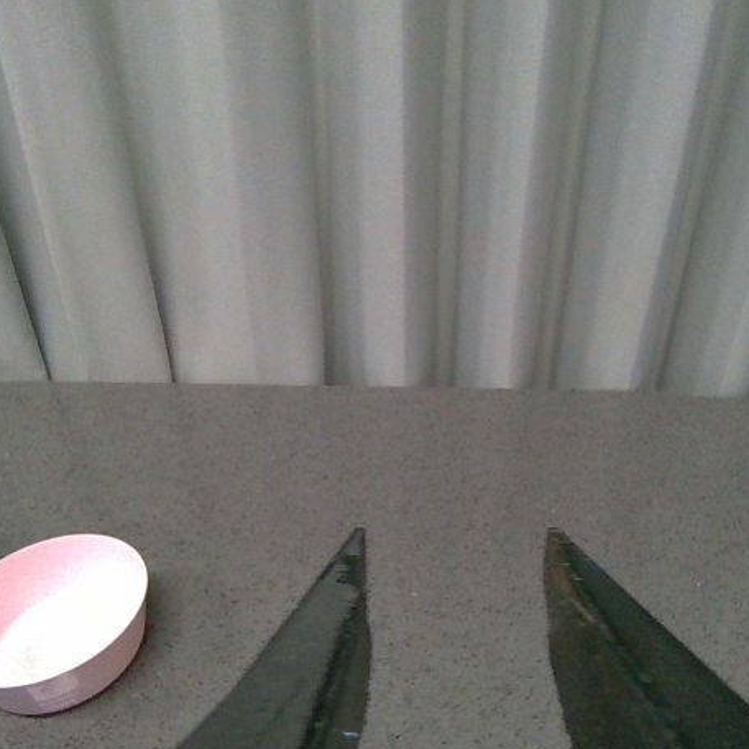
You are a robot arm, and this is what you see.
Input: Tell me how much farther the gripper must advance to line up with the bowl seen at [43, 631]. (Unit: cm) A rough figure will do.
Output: 22 cm along the approach axis.
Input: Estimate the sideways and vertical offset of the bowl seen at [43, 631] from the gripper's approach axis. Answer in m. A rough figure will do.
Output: Go 0.24 m left and 0.28 m down.
